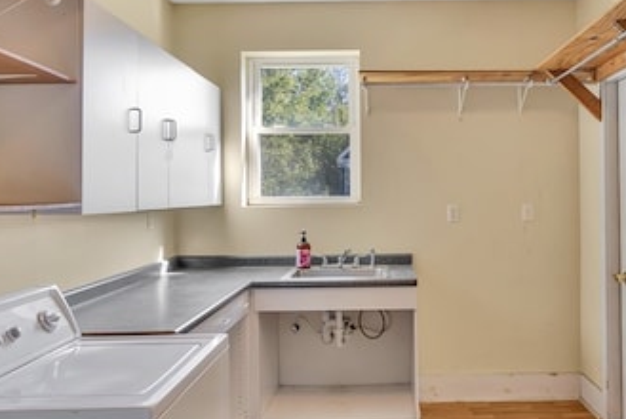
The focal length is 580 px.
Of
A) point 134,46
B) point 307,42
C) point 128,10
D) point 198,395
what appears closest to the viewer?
point 198,395

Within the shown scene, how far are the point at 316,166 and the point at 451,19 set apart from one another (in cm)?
126

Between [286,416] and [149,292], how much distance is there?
1.05 metres

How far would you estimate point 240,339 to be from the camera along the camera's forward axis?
308 cm

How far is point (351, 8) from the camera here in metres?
3.61

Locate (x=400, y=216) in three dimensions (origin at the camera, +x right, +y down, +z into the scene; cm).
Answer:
(56, 4, 361)

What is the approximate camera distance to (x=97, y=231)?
9.13ft

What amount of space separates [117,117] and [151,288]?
1.07 m

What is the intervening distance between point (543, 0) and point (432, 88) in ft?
2.92

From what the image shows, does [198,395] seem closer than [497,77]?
Yes

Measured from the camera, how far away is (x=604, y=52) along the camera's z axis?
2665 millimetres

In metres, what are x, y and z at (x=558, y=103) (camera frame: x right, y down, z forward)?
(1.55, -0.67, 3.48)

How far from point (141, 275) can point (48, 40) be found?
1533 mm

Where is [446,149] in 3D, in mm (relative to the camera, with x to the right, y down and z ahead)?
(846, -378, 3563)

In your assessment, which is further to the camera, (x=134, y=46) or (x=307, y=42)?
(x=307, y=42)

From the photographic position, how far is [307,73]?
12.3 ft

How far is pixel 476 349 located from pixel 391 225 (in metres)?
0.94

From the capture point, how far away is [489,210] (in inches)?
139

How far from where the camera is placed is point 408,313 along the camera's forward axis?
362cm

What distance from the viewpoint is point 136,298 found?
2751 millimetres

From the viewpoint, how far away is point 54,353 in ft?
6.08

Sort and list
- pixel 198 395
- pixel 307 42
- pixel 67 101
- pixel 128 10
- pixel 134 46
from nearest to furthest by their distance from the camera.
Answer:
pixel 198 395 → pixel 67 101 → pixel 134 46 → pixel 128 10 → pixel 307 42

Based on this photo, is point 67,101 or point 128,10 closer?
point 67,101
